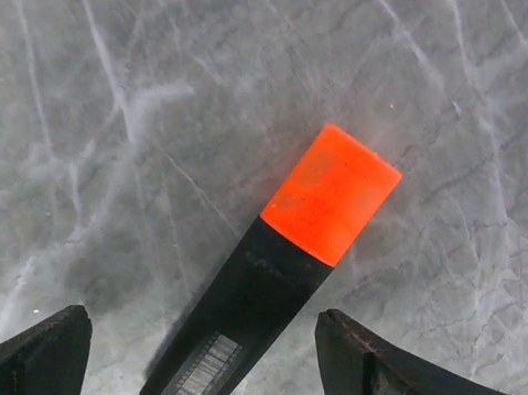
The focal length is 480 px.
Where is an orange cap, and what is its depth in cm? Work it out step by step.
Position in the image: (341, 182)
Edge pixels: (295, 243), (366, 148)
Span in the image = √((366 - 295)² + (243 - 148)²) = 119 px
Real span ≈ 3.2 cm
Distance = focal length · real span / span in the image = 480 · 3.2 / 119 = 12.9 cm
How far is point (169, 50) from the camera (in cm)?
13.6
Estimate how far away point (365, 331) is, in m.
0.120
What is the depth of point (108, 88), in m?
0.139
